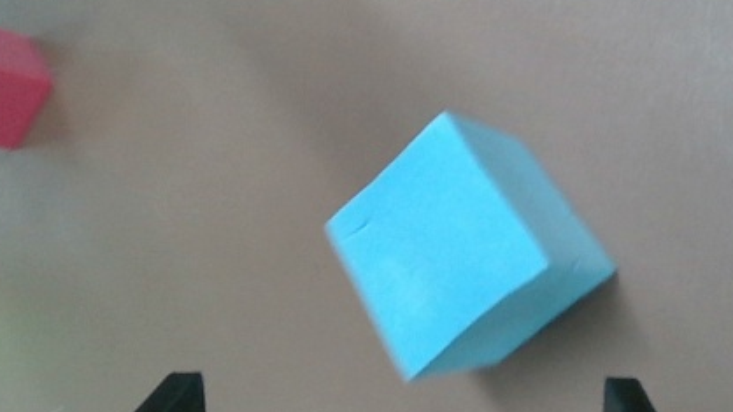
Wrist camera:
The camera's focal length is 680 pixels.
fingertips to the block located at (469, 244) ... Right 15 mm / up 24 mm / forward 47 mm
